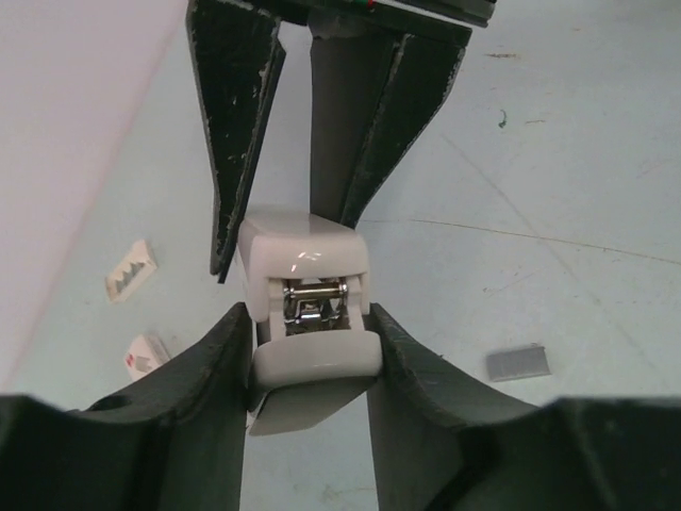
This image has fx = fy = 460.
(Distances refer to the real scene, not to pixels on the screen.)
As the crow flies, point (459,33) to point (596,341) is 15.8 centimetres.
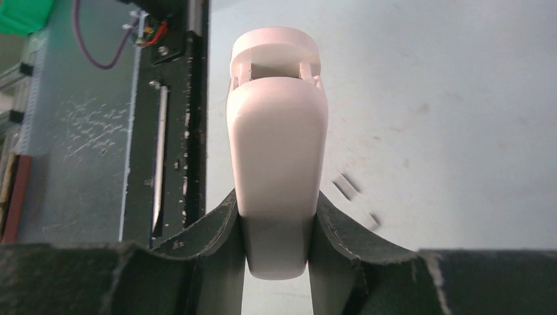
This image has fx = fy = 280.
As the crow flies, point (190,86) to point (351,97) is 24.4 centimetres.
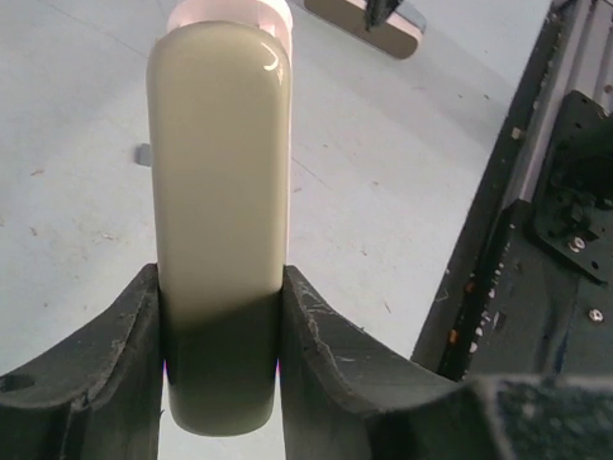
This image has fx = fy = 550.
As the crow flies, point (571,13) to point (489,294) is 43.0 centimetres.
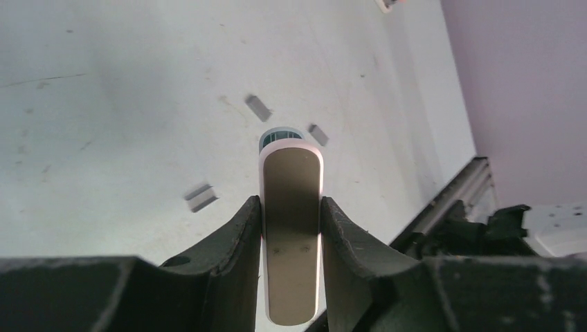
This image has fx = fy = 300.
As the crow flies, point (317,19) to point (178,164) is 26.6 centimetres.
